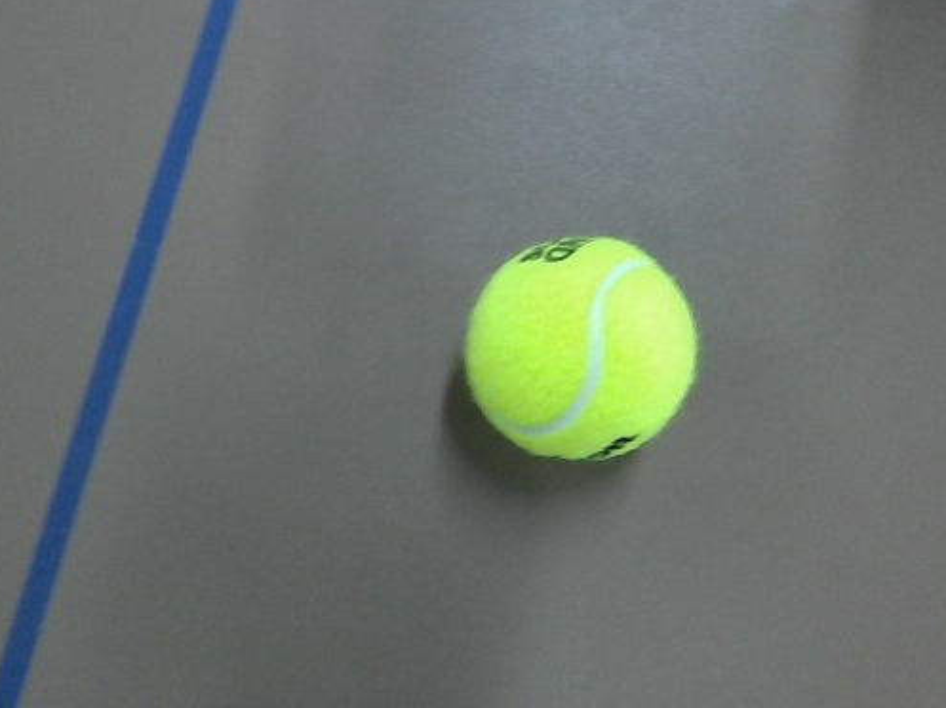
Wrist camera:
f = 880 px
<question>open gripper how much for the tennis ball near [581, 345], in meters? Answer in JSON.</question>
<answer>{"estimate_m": 0.064}</answer>
